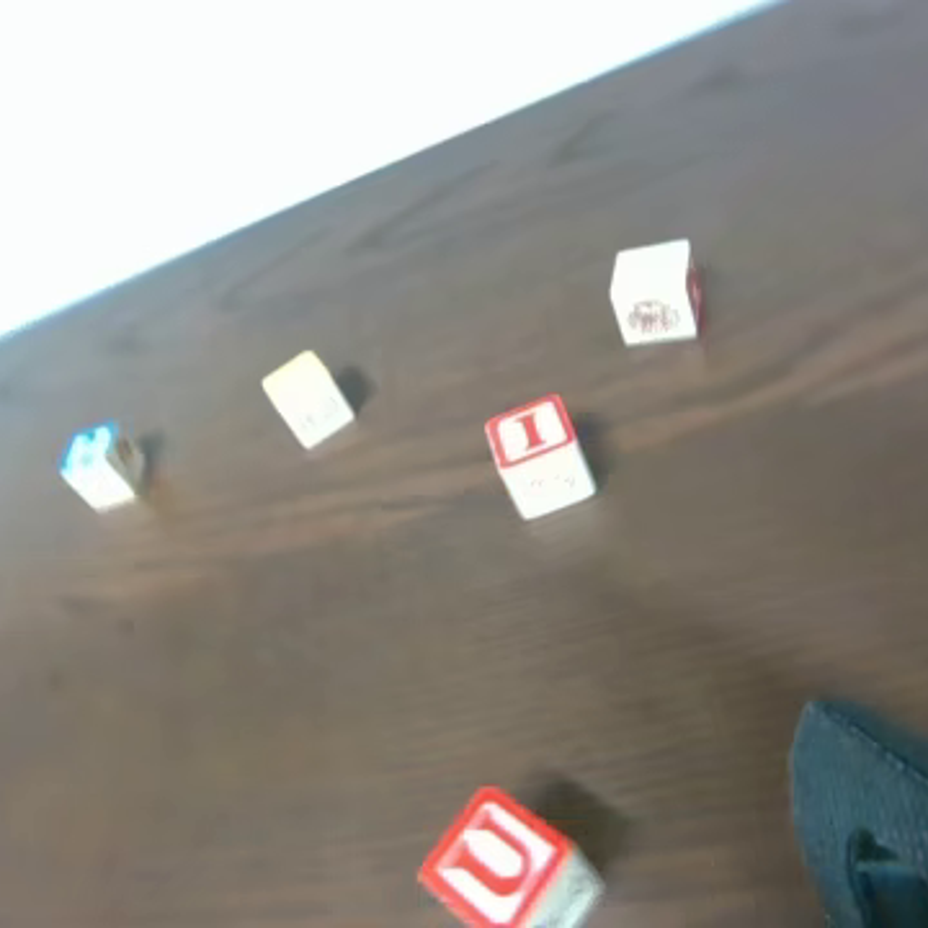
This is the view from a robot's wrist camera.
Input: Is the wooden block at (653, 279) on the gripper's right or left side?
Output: right
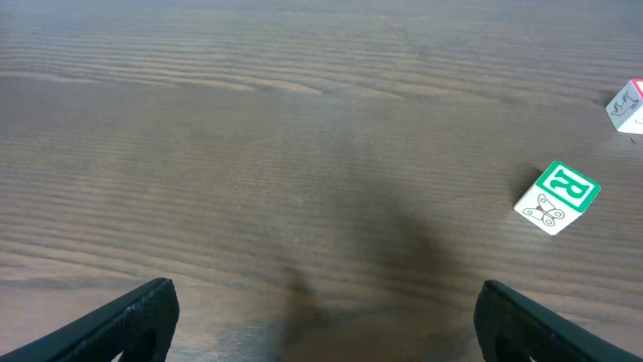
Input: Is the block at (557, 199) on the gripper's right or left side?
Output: right
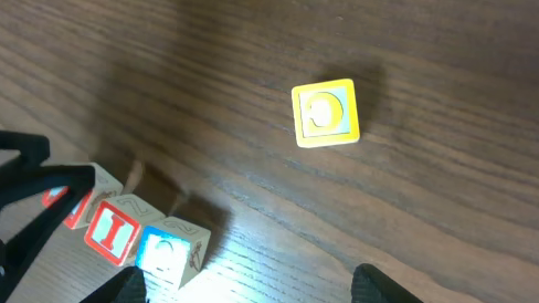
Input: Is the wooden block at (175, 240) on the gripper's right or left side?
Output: left
